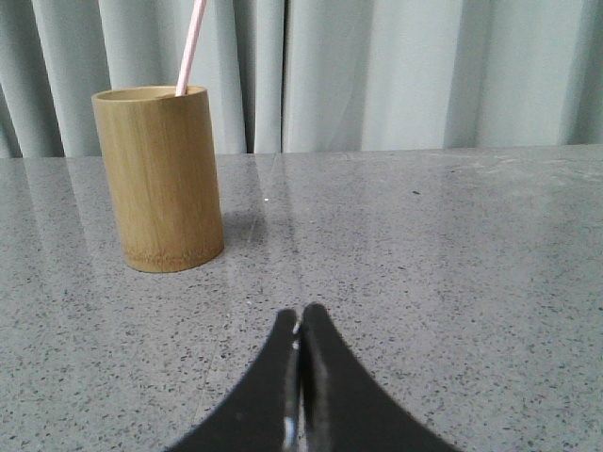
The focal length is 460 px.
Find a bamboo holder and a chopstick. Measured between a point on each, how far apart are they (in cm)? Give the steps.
Bamboo holder: at (161, 180), depth ≈ 32.0 cm
Chopstick: at (189, 48), depth ≈ 36.8 cm
Offset in the image plane ≈ 10.8 cm
Depth offset = 36.8 - 32.0 = 4.8 cm
Distance = sqrt(offset in the image plane^2 + depth offset^2) = sqrt(10.8^2 + 4.8^2) = 11.8 cm
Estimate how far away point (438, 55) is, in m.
0.635
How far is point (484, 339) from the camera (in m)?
0.267
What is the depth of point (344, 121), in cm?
69.6
